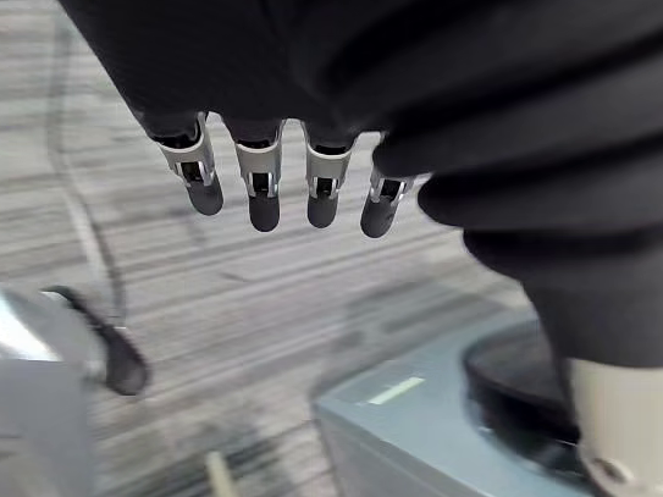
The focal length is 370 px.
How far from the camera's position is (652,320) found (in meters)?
0.072

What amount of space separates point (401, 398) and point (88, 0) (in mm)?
522

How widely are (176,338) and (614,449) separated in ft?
1.844

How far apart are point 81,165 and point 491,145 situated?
618mm

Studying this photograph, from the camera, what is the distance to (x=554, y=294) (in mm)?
80

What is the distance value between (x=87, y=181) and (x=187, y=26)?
575 millimetres

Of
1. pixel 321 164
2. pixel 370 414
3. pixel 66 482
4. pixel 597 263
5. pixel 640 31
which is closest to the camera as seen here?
pixel 640 31

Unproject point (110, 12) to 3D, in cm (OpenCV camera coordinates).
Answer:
(-3.7, -3.9, 6.5)

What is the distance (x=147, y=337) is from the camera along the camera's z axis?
54.6 cm

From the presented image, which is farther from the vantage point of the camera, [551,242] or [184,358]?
[184,358]

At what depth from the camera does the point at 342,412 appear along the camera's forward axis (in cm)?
53.8

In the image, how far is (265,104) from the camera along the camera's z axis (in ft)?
0.287

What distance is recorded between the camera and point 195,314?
0.575m

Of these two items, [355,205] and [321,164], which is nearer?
[321,164]

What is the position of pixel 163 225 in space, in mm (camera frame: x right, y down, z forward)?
(-258, -34, 568)

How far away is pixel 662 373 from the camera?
87 mm

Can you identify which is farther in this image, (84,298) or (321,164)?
(84,298)

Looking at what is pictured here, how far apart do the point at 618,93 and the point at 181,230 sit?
1.954ft

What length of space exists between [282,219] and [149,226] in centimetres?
20.8

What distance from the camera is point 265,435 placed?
0.596m

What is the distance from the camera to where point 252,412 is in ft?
1.942

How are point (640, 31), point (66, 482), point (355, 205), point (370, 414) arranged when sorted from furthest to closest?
1. point (355, 205)
2. point (370, 414)
3. point (66, 482)
4. point (640, 31)

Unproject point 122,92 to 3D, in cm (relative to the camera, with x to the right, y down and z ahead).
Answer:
(-5.0, -3.7, 9.1)
